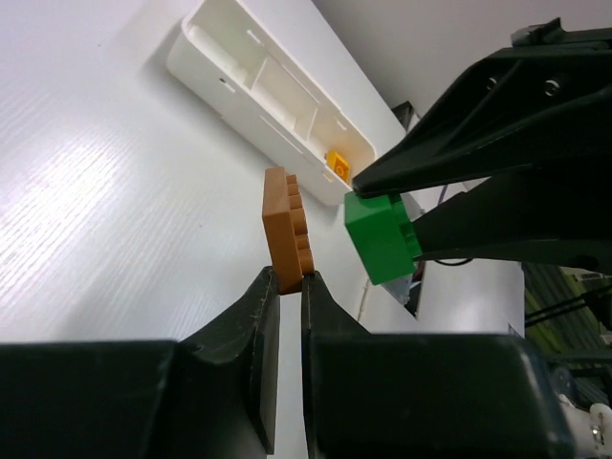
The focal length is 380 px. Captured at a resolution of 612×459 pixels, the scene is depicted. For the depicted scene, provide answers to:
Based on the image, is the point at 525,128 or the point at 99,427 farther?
the point at 525,128

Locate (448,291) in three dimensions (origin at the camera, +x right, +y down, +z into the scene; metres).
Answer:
(0.261, 0.116, 0.705)

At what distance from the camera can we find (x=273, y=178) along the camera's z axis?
15.7 centimetres

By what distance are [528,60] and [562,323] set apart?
15.596ft

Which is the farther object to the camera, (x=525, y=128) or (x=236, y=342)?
(x=525, y=128)

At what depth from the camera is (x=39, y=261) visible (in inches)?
10.54

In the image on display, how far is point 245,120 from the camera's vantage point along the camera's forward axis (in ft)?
1.338

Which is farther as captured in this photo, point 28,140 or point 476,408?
point 28,140

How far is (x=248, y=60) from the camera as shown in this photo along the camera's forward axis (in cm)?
44.0

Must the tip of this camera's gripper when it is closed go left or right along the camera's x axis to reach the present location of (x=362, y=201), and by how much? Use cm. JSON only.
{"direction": "right", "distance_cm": 2.9}

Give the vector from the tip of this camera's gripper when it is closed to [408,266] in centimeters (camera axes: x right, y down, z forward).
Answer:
(4.7, -0.4, 0.3)

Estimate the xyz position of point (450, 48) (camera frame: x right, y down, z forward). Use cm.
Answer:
(24.7, -31.8, 65.0)

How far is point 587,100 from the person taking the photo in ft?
0.356

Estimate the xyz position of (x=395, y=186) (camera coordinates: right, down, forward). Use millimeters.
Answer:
(34, -17, 150)

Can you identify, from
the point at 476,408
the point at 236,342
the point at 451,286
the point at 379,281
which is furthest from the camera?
the point at 451,286

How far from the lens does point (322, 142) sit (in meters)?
0.521

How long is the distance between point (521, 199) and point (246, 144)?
33.1 cm

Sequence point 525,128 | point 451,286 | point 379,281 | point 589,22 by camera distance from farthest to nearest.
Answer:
point 451,286, point 589,22, point 379,281, point 525,128

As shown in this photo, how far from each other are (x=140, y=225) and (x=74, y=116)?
0.103m

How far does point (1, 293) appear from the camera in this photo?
0.249 metres

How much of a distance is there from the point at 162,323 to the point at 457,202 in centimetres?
26.1

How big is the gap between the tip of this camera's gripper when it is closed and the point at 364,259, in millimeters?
30

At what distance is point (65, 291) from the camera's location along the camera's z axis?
0.275 meters

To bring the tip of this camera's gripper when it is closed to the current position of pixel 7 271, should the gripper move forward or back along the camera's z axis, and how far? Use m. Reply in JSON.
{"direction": "forward", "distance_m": 0.105}

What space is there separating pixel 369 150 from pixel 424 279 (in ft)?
0.859

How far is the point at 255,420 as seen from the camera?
85 mm

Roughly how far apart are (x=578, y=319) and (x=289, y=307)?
5.106 metres
